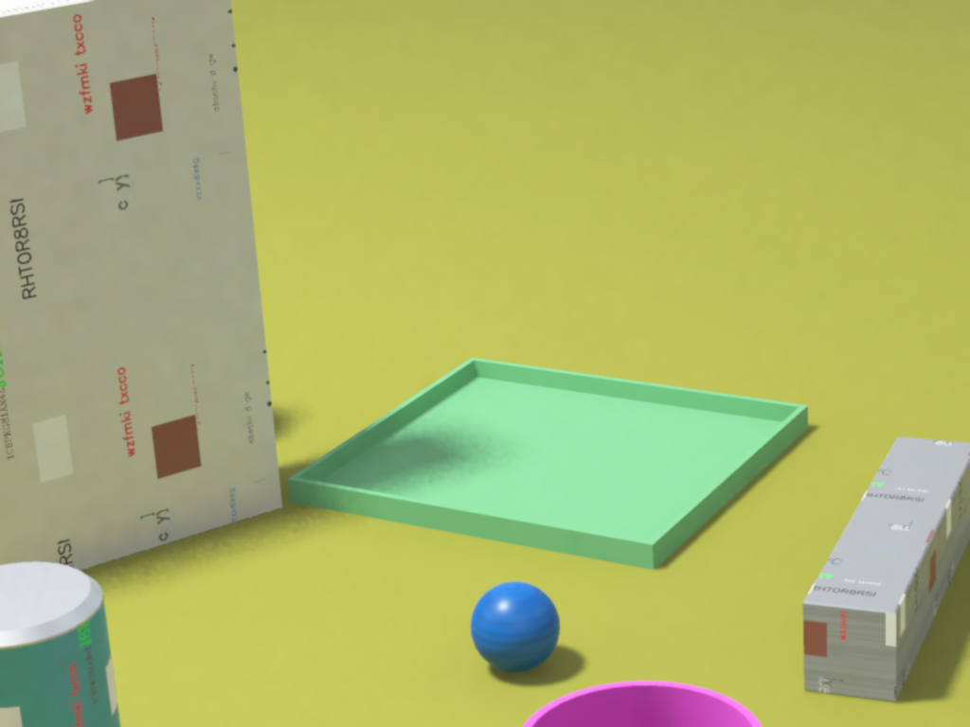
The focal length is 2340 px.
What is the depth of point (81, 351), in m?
1.135
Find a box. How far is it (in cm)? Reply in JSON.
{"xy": [889, 572], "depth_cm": 101.3}
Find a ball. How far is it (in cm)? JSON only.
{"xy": [515, 627], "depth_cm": 101.7}
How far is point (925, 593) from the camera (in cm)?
103.6
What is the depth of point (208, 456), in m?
1.191
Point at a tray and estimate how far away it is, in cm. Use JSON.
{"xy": [554, 460], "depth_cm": 125.4}
